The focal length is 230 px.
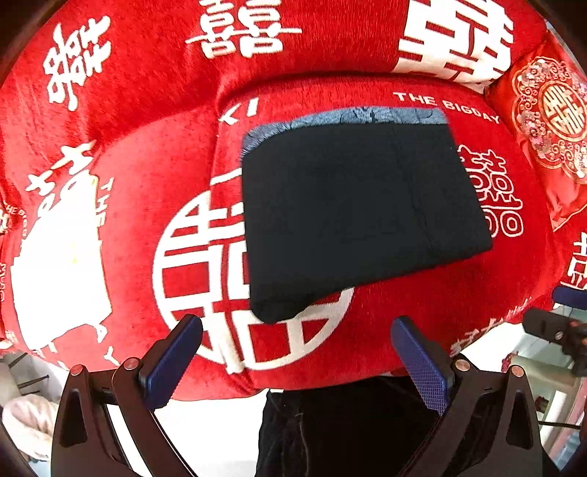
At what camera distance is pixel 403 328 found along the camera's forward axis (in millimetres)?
97

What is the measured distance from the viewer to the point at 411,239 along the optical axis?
0.194m

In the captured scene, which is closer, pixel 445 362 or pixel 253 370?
pixel 445 362

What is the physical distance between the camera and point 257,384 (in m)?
0.276

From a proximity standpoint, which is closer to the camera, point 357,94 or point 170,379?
point 170,379

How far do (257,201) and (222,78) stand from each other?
0.932ft

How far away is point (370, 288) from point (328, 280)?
0.291 ft

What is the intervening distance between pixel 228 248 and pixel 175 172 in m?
0.165

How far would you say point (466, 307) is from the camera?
24.4 cm

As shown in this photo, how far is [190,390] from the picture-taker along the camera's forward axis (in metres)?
0.273

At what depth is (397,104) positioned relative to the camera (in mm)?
318

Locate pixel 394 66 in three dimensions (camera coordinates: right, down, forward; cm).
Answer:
(18.5, -33.2, 29.7)

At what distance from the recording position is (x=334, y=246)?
19.7cm

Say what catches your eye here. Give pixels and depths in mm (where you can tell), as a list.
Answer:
- pants (352, 217): 200 mm
- red cushion (421, 323)

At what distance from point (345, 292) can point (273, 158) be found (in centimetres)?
16.8

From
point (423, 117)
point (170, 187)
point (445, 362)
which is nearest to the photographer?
point (445, 362)

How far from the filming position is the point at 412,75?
1.070 ft

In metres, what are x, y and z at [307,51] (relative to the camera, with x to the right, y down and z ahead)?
(0.018, -0.310, 0.268)
